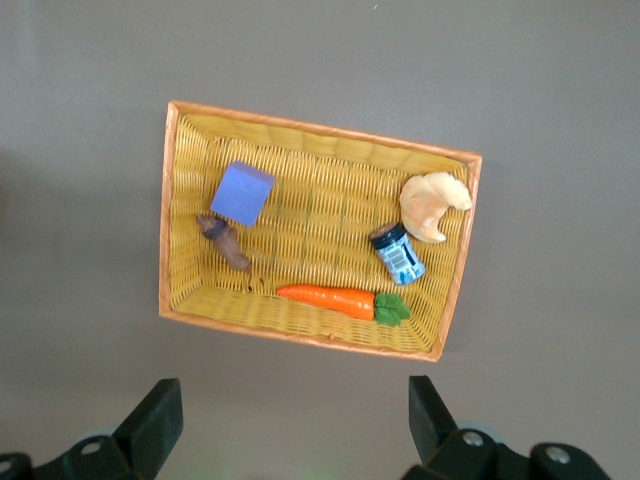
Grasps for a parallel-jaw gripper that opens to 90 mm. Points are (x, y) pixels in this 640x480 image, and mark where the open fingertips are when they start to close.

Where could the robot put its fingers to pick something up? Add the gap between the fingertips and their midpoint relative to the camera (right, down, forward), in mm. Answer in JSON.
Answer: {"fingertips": [[218, 180], [273, 206]], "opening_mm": 80, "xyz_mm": [-101, -64, 510]}

